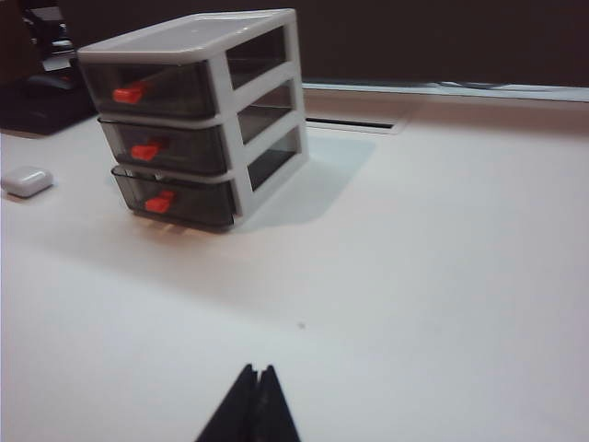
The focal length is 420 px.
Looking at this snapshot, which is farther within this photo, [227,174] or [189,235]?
[189,235]

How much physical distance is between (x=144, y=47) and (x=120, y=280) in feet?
0.60

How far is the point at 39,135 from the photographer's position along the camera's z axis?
667 mm

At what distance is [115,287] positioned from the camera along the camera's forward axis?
13.14 inches

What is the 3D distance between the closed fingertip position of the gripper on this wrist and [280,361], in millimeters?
169

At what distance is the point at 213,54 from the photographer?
294mm

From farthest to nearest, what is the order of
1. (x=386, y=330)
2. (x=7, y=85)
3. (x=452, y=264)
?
(x=7, y=85) > (x=452, y=264) > (x=386, y=330)

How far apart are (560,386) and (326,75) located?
1.810 feet

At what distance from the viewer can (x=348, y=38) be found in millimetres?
612

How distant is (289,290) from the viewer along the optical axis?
30.8cm

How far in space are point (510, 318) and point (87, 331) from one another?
0.28 meters

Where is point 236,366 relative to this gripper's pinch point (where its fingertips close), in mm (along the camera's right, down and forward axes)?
(-30, 53, 162)

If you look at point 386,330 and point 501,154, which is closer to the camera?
point 386,330

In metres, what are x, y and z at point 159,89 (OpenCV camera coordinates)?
(-0.105, -0.097, 0.314)

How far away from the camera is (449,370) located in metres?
0.24

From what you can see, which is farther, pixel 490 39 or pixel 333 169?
pixel 490 39

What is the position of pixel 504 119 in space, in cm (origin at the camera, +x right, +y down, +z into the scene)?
(25.0, -12.2, 51.3)

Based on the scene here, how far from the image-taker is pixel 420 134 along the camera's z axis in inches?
19.93

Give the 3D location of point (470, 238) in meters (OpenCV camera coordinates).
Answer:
(0.135, 0.015, 0.333)

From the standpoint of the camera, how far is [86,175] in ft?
1.71

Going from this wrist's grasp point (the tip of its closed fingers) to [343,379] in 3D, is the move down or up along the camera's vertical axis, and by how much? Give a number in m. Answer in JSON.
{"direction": "down", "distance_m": 0.055}

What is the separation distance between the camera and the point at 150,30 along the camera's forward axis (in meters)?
0.39

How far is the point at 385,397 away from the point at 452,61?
18.92 inches

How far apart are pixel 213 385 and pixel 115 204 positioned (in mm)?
272

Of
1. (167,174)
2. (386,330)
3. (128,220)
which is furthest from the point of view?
(128,220)

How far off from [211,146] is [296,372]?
0.18m

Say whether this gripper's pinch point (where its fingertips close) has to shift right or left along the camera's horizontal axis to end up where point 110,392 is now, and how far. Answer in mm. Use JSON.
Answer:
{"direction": "left", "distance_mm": 104}
